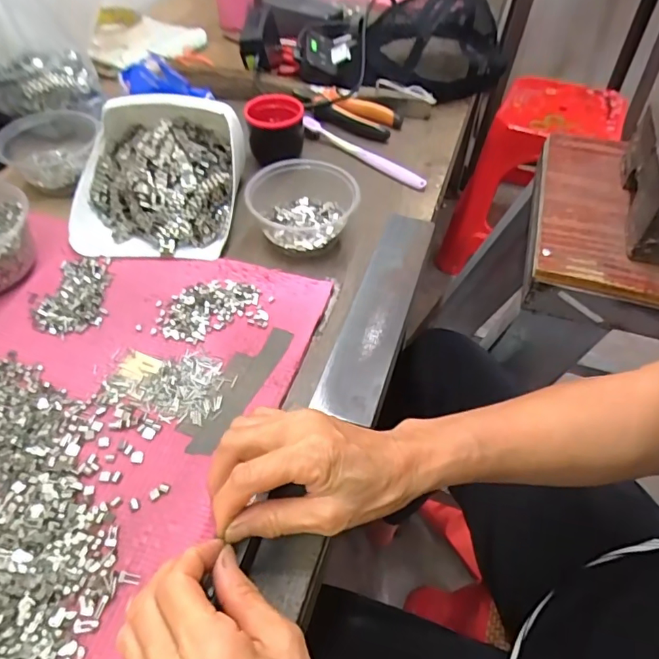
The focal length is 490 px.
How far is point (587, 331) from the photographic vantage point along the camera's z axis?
1.870ft

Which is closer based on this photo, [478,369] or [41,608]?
[41,608]

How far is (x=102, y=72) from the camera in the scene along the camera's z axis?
709mm

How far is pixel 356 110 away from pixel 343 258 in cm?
26.5

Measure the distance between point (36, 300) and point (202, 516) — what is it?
25.3 cm

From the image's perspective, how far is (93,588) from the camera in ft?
0.957

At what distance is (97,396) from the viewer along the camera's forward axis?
1.224ft

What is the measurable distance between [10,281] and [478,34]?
0.705 meters

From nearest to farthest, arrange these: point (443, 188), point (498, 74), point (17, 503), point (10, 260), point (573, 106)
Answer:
point (17, 503) → point (10, 260) → point (443, 188) → point (498, 74) → point (573, 106)

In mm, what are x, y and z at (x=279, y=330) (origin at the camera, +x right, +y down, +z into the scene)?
(-42, 1, 414)

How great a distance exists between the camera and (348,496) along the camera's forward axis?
0.280 meters

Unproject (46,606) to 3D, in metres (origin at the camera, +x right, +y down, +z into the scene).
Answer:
(-0.162, 0.159, 0.283)

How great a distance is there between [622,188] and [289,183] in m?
0.421

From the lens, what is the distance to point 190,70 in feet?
2.271

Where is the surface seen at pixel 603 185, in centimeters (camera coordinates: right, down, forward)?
(34.6, -18.2, 62.4)

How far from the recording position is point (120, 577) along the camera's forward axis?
0.972 ft

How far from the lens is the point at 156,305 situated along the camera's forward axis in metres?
0.431

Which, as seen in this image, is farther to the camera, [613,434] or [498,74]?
[498,74]

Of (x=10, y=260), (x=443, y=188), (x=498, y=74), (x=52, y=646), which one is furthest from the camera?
(x=498, y=74)

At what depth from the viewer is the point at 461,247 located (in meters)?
1.415

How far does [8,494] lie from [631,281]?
0.579 m

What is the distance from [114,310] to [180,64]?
0.469m

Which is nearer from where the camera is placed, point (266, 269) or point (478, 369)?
point (266, 269)
